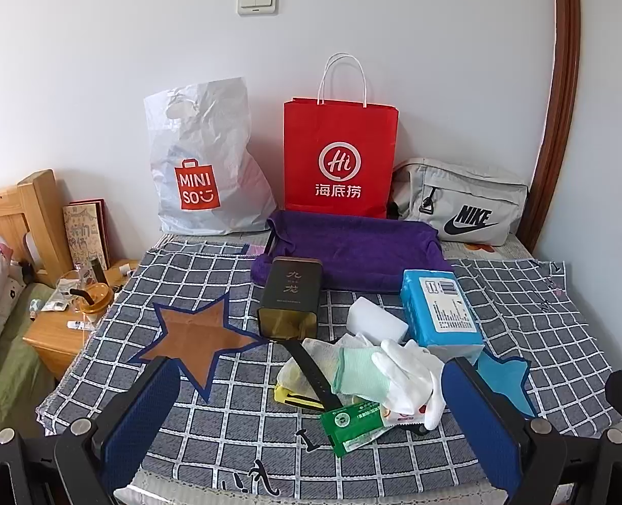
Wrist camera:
What is the Euclidean distance between the blue tissue pack at pixel (441, 314) and the white Miniso bag at pixel (205, 160)? No need to be exact. Don't use digits. forty-seven centimetres
I'm trying to tell which is farther from the camera, the green packet at pixel (355, 425) or the white Miniso bag at pixel (205, 160). the white Miniso bag
Judge whether the black strap at pixel (312, 369) lies more than 60 centimetres away from the camera. no
the folded purple towel at pixel (357, 247) vs the checked tablecloth at pixel (224, 431), which is further away the folded purple towel
How far is the grey Nike pouch at pixel (462, 208) from where the picture was taken? No need to be exact. Don't use digits. sixty-four centimetres
Find the depth of the white sponge block at pixel (375, 324). No need to be exact. Don't use digits. forty centimetres
what depth is the blue tissue pack at pixel (441, 314) at
No need to be exact. Don't use digits. forty centimetres
Tell me the distance from the viewpoint to the dark tin at pixel (290, 298). No need to be exact. Don't use digits. forty-one centimetres
